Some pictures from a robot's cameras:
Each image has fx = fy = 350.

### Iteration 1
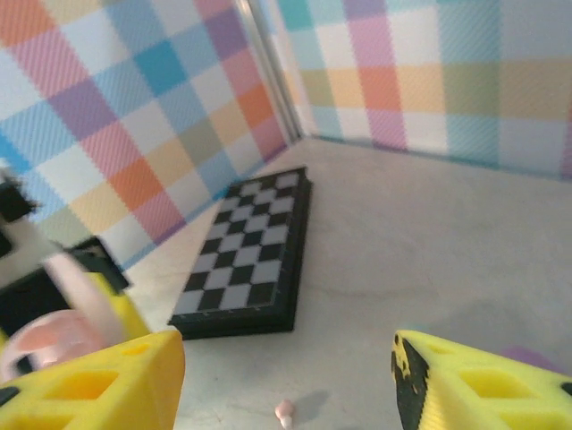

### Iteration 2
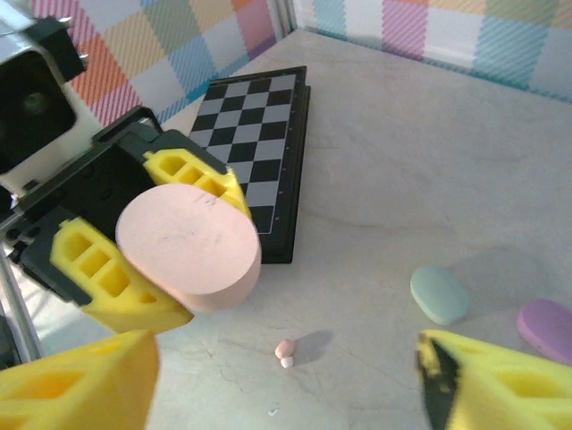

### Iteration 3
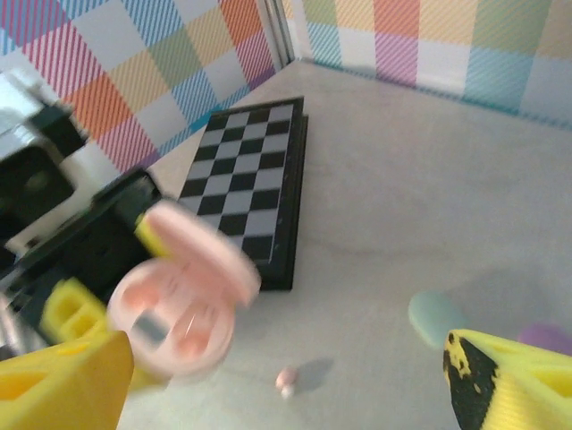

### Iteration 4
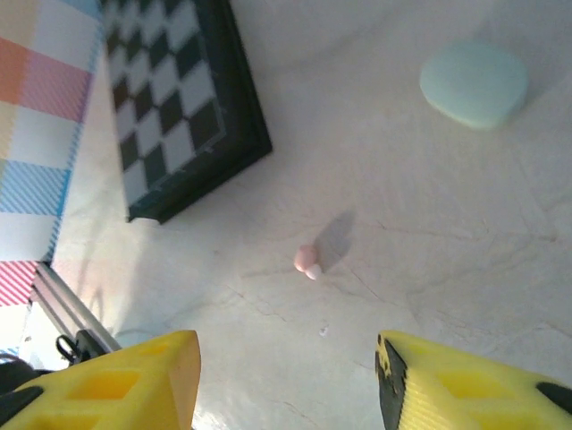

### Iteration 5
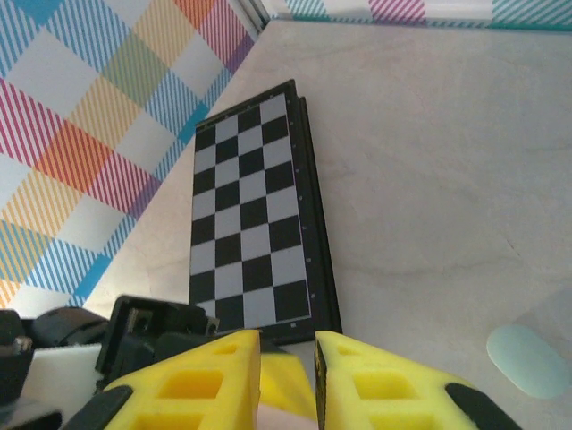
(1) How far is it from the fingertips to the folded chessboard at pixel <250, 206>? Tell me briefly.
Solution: The folded chessboard at pixel <250, 206> is located 14.4 in from the end effector's fingertips.
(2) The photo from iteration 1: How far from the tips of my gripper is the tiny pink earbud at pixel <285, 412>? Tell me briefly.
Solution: The distance separating the tiny pink earbud at pixel <285, 412> from the fingertips is 13.2 in.
